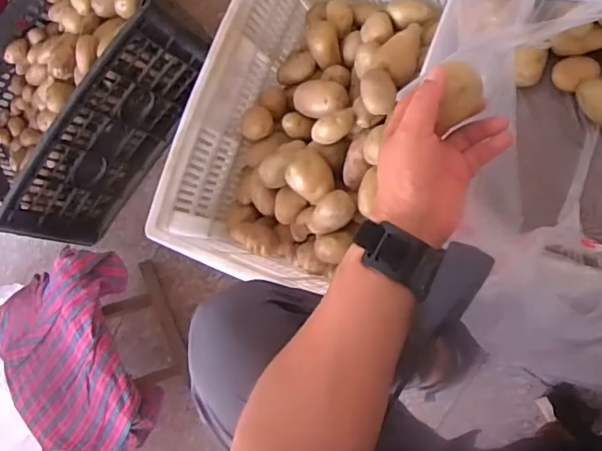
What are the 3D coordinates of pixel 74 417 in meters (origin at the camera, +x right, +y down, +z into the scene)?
(-0.390, 0.304, 0.843)

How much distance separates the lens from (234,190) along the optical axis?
35.93 inches

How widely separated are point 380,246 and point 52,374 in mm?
693

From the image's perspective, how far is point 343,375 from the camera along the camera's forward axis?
1.273 feet

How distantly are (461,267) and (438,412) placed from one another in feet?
1.871

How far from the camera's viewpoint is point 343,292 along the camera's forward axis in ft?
1.349

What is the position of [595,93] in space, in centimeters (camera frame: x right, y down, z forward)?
(30.3, -14.0, 52.3)

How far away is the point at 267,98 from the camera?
893mm

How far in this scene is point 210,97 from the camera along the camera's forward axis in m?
0.778

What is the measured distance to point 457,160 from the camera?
461 millimetres

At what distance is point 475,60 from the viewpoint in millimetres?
556

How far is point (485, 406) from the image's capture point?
33.03 inches

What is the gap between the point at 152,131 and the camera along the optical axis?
3.455 ft

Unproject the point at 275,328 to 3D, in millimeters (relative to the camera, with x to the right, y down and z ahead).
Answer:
(-23, 84, 468)
